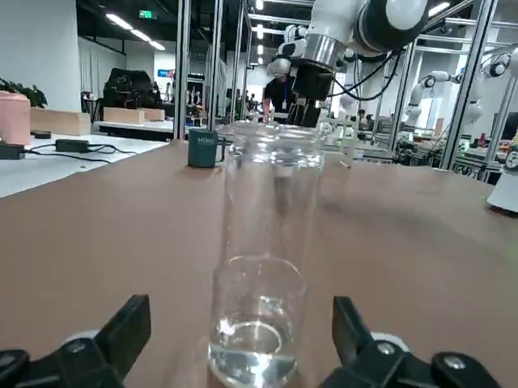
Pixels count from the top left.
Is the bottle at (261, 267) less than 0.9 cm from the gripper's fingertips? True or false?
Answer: False.
